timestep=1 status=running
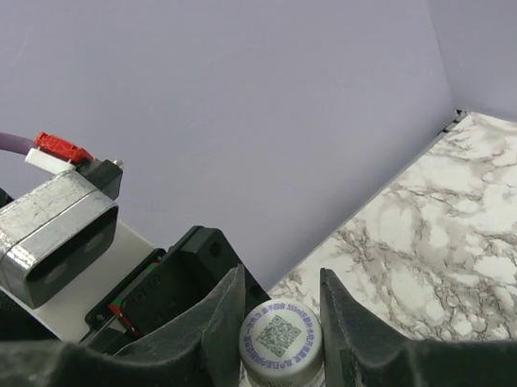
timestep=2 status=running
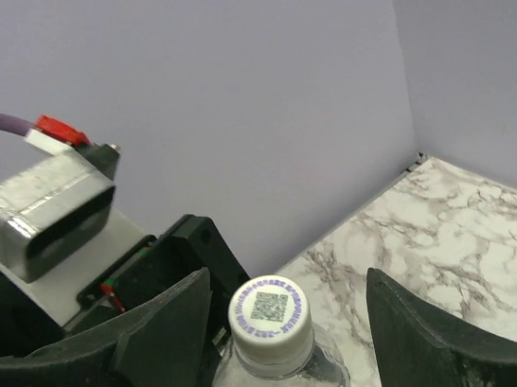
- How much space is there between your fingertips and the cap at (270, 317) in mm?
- roughly 23 mm
